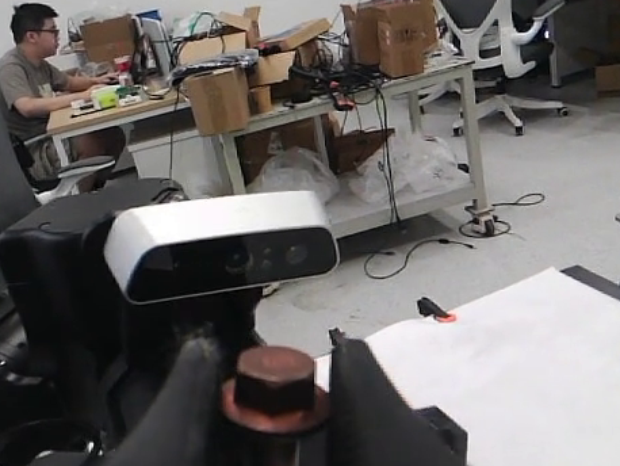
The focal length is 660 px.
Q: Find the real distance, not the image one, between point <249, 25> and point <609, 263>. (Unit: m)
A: 1.68 m
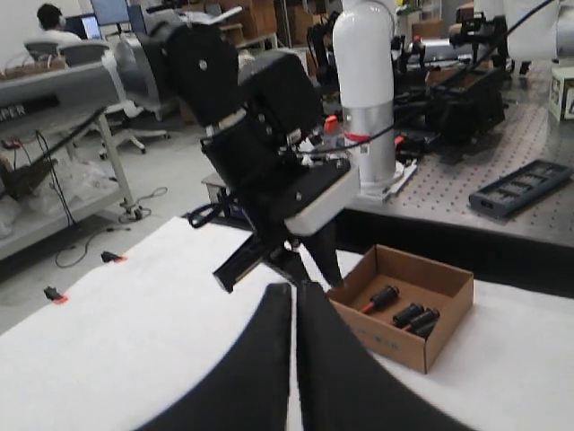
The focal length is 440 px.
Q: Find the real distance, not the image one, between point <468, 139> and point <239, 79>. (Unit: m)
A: 0.72 m
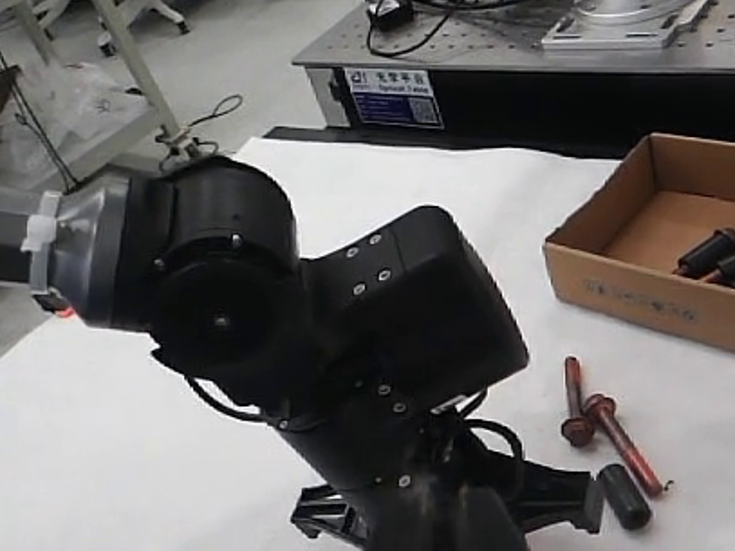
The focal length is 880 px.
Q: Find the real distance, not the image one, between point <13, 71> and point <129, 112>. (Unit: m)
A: 0.39 m
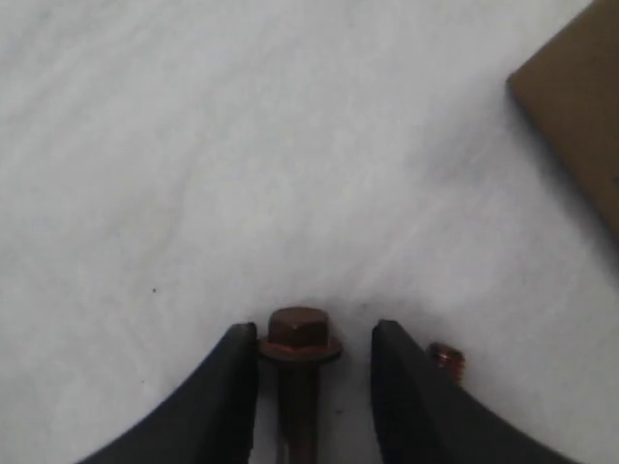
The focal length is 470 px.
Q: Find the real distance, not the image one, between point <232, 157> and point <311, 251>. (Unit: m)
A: 0.03 m
